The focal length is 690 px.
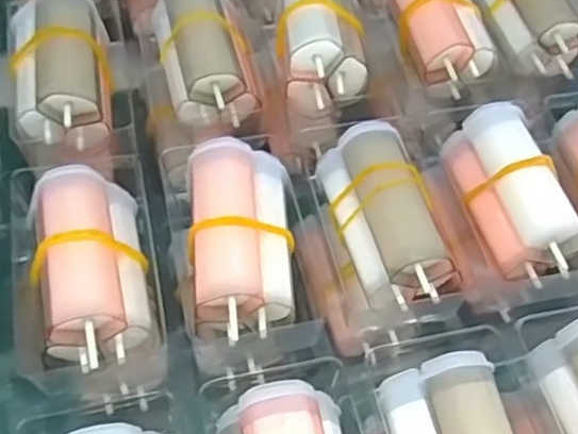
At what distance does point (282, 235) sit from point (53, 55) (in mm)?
116

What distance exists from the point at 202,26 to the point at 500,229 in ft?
0.484

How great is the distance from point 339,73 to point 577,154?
10.1 centimetres

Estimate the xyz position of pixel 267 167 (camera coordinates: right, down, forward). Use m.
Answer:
(-0.007, -0.017, 0.254)

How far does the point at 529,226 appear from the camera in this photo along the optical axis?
242 millimetres

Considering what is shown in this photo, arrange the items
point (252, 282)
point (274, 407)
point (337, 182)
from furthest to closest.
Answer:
1. point (337, 182)
2. point (252, 282)
3. point (274, 407)

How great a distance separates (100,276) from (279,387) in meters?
0.069

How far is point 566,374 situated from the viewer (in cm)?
20.9

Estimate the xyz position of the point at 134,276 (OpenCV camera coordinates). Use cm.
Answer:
(-5.2, 2.1, 23.6)

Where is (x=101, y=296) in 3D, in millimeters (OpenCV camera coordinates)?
(-58, 25, 218)

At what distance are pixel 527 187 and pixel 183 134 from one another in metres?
0.147

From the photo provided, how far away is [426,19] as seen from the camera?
299 mm

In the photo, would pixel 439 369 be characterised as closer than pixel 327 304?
Yes

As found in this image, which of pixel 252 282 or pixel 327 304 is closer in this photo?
pixel 252 282

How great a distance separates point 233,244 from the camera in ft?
0.751

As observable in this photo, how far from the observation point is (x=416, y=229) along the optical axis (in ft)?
0.763

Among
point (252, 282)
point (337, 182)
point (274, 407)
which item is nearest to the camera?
point (274, 407)

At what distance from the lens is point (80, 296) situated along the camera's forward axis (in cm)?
21.7

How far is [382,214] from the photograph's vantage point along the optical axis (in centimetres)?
23.6

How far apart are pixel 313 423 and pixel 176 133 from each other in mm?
158

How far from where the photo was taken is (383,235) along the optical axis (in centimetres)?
23.3

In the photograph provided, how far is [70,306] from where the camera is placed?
0.215 meters
